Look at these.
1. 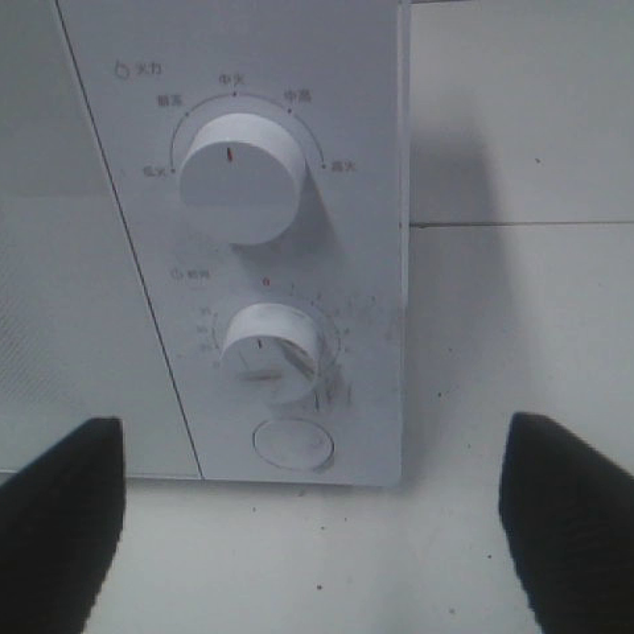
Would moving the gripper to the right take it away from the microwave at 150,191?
Yes
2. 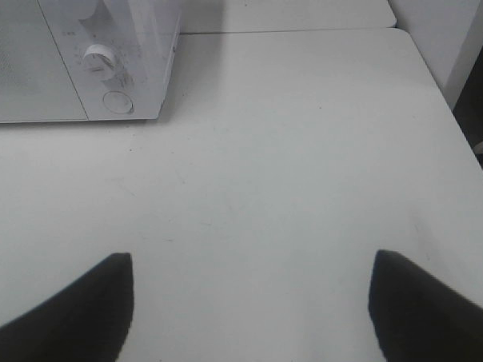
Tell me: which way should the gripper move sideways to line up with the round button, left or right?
Left
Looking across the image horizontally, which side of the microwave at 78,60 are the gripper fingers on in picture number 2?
Right
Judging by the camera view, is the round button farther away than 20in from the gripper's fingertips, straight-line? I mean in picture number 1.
No
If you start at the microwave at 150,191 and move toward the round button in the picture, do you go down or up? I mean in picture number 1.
Down
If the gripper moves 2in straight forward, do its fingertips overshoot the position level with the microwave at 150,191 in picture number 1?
No
